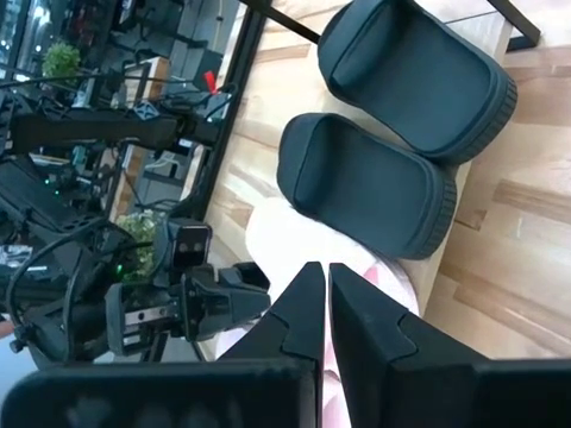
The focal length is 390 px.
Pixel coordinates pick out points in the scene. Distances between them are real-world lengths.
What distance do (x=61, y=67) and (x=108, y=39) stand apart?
2207 mm

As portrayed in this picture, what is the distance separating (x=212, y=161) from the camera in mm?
772

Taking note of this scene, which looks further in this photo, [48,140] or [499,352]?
[48,140]

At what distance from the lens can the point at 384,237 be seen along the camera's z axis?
0.278m

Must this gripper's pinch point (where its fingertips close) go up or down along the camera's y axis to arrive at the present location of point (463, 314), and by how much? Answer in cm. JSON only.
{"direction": "down", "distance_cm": 6.0}

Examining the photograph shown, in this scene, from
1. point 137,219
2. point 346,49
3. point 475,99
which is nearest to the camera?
point 475,99

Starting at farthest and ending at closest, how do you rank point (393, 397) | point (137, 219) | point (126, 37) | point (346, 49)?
point (126, 37) → point (137, 219) → point (346, 49) → point (393, 397)

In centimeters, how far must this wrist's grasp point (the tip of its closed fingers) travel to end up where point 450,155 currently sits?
18.0

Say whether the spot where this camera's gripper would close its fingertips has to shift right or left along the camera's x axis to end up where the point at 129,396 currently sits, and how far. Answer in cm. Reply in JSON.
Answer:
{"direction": "left", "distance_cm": 2.8}

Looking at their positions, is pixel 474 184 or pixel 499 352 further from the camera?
pixel 474 184

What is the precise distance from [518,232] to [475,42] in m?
0.148

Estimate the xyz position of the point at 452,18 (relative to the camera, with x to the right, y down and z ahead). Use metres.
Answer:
(0.140, -0.164, 0.316)

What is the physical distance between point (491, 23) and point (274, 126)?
383mm

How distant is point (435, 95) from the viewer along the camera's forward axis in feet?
0.883

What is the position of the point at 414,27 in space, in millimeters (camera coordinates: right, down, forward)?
(99, -143, 291)

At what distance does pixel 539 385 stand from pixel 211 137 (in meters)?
0.763

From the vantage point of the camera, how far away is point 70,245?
414 mm

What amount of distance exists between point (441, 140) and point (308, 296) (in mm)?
212

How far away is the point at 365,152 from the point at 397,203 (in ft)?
0.217

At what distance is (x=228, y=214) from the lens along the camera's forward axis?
0.699 m

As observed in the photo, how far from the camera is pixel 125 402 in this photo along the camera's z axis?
3.5 cm

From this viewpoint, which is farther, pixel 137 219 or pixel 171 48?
pixel 171 48

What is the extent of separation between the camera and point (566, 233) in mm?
247

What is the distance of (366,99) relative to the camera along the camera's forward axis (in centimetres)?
32.4

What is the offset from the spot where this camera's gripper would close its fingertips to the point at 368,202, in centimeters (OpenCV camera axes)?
(5.2, -2.7, 19.7)

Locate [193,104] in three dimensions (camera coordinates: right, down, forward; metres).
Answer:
(-0.179, -0.215, 0.759)

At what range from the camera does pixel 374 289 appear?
8.5 centimetres
